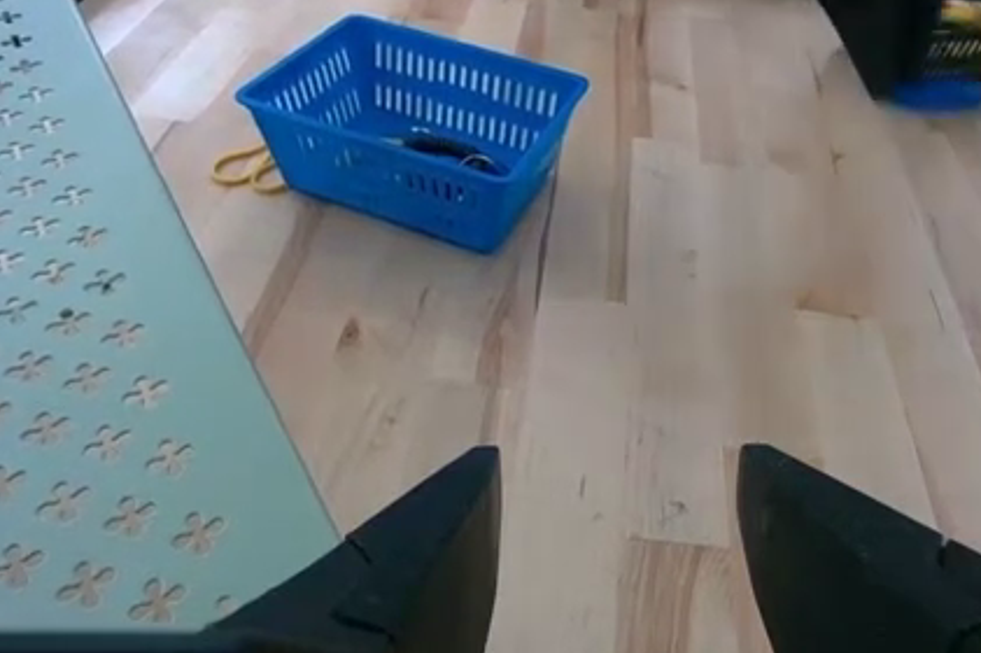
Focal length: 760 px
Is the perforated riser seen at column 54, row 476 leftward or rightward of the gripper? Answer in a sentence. Relative to my fingers, the perforated riser seen at column 54, row 476 is on my left.
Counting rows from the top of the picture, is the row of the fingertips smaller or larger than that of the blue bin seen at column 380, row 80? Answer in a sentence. The row number is larger for the fingertips.
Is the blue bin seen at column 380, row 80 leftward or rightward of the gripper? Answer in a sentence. Relative to my fingers, the blue bin is on my left.
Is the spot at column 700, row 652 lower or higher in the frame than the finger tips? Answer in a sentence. In the frame, the spot at column 700, row 652 appears lower than the finger tips.
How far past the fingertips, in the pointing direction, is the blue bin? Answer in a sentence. Looking down the gripper's axis, the fingertips are behind the blue bin by 0.376 m.
